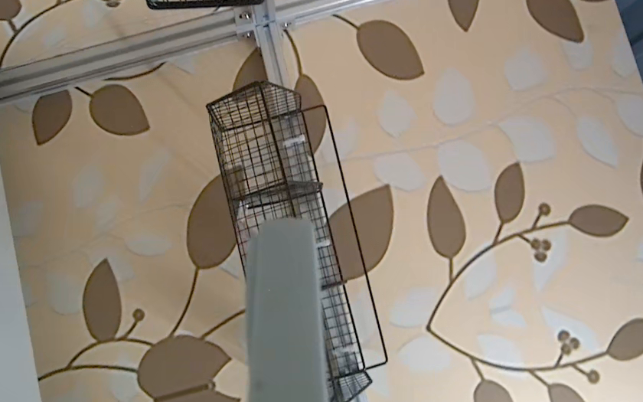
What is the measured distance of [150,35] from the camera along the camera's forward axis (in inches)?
29.54

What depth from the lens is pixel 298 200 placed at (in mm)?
707

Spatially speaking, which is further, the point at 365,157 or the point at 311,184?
the point at 365,157

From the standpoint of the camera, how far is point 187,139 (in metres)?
0.767

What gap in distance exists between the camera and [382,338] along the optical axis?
2.395ft

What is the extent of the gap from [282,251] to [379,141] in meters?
0.689

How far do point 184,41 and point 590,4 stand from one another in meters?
0.617

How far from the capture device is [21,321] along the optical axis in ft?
2.097

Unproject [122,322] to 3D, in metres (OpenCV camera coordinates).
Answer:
(-0.293, 0.168, 0.731)

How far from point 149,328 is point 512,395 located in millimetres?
522

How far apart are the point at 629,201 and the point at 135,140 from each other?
28.80 inches

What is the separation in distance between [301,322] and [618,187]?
2.687 ft

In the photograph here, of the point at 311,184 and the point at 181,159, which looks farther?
the point at 181,159

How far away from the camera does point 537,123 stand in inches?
30.89

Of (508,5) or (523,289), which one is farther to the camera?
(508,5)

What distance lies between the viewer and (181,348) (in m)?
0.731

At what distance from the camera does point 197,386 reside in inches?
28.54

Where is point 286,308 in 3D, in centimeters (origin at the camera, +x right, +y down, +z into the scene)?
(-0.6, 1.7, 8.4)

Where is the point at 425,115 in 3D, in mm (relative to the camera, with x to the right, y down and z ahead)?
(152, -119, 778)

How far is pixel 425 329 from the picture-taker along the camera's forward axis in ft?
2.428

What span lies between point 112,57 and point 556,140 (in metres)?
0.669
